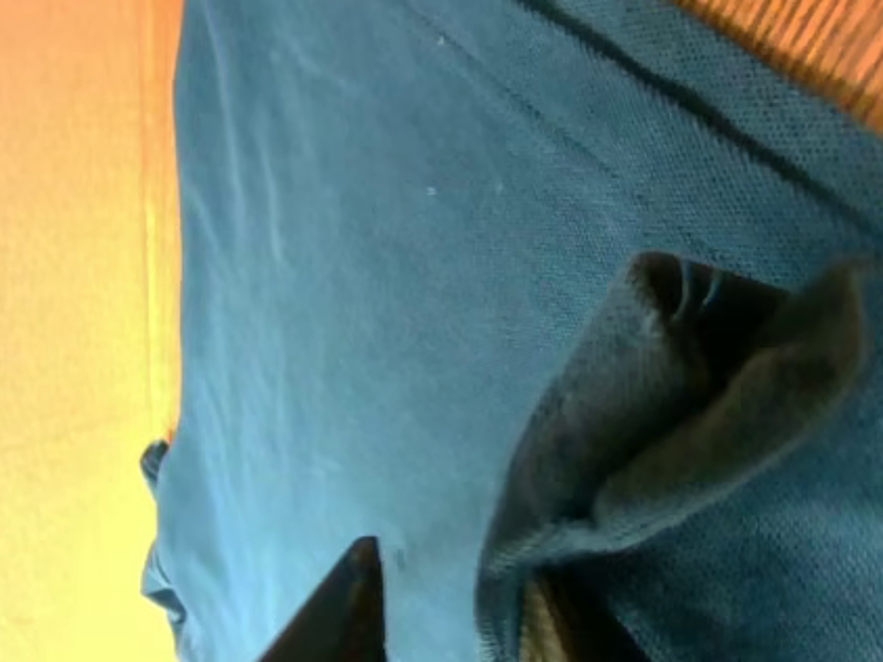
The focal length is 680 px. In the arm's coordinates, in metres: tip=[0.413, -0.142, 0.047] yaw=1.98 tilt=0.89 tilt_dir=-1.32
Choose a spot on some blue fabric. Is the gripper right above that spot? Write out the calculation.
Blue fabric: pixel (469, 124)
Spot straight below the gripper: (697, 448)
Gap right in the image ≈ -0.068 m
Gap up in the image ≈ 0.058 m
Image right, in the arm's axes = (cos(yaw), sin(yaw)) = (cos(1.98), sin(1.98)) = (-0.398, 0.917)
Image up, in the arm's axes = (-sin(yaw), cos(yaw)) = (-0.917, -0.398)
Move = gap right * image right + gap up * image up = -0.068 * (-0.398, 0.917) + 0.058 * (-0.917, -0.398) = (-0.026, -0.085) m
Goal = tip + move = (0.413, -0.142) + (-0.026, -0.085) = (0.387, -0.227) m
Distance to move = sqrt((-0.026)^2 + (-0.085)^2) = 0.089 m
Lined up (within 0.02 m)? 0.089 >= 0.02, so no
